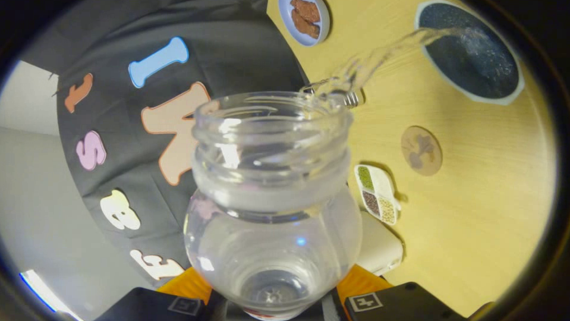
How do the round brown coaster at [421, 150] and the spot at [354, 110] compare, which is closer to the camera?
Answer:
round brown coaster at [421, 150]
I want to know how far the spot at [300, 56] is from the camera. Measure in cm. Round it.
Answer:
50
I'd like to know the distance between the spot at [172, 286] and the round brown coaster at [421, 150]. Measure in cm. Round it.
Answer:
33
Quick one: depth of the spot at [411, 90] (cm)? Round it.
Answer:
22
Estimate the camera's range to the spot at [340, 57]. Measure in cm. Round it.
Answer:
34
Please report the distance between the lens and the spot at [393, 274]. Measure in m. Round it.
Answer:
0.45
